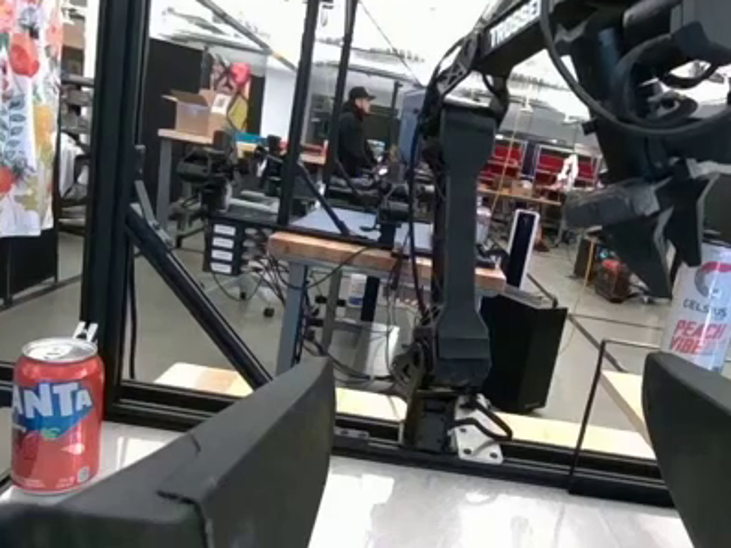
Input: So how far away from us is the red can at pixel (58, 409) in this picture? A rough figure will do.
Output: About 0.47 meters
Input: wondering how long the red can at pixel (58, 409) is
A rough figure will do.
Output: About 0.12 meters
